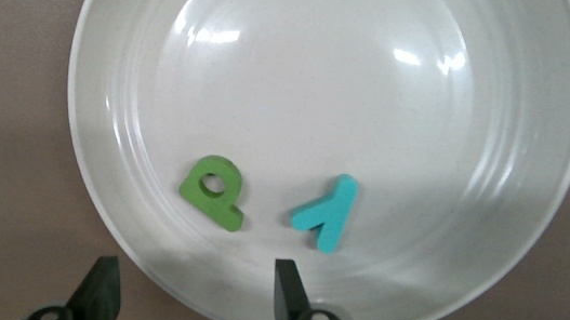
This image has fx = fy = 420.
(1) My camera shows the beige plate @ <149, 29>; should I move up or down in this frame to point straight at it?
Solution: up
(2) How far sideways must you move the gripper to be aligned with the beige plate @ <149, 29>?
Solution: left: 2.2 centimetres
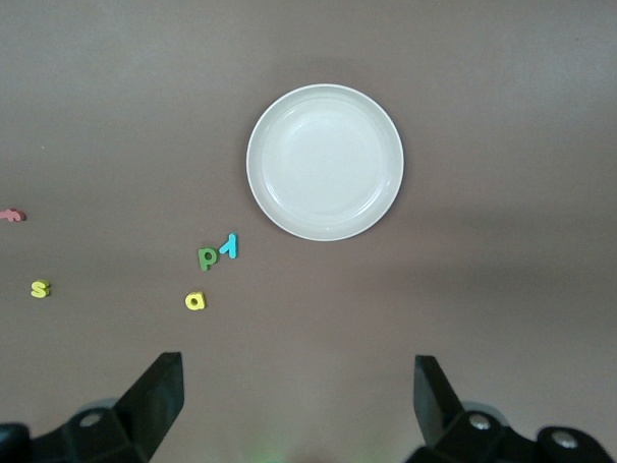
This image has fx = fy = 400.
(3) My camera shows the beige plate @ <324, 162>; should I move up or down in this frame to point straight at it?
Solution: up
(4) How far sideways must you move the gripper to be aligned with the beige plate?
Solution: right: 0.9 centimetres
